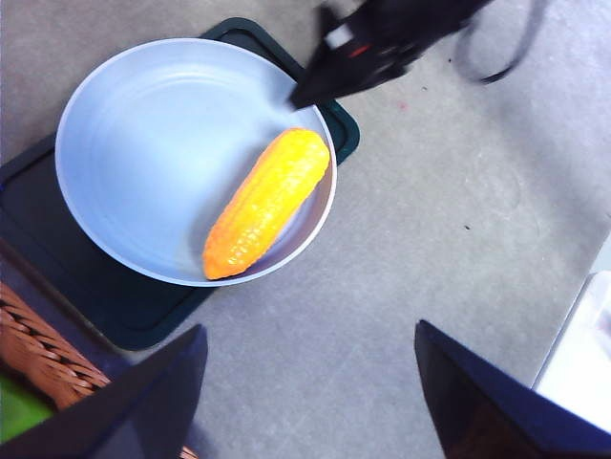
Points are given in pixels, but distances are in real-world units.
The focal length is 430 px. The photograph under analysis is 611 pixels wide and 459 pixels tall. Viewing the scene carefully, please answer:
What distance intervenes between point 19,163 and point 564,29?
0.612 meters

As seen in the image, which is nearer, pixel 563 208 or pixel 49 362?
pixel 49 362

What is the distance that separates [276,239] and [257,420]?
0.133 metres

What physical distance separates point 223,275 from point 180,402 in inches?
8.10

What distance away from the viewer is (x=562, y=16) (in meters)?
0.553

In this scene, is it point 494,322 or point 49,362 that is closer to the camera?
point 49,362

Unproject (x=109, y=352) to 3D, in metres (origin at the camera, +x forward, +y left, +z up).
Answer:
(0.296, 0.138, -0.083)

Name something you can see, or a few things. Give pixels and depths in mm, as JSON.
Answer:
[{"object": "corn", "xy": [266, 202], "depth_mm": 310}, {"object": "plate", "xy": [142, 124], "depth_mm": 347}]

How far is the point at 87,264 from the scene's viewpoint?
306 mm

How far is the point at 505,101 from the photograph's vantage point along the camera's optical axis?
47.8cm

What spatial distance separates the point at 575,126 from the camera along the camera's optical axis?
498 mm

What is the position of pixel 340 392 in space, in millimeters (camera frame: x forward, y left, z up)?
(334, -21, -125)

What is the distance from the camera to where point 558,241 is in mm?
441

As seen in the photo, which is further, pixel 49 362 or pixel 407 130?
pixel 407 130

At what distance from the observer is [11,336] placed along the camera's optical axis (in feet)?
0.792

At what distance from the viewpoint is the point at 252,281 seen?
33.7 cm

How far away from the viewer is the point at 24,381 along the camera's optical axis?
248 mm

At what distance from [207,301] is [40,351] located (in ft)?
0.366
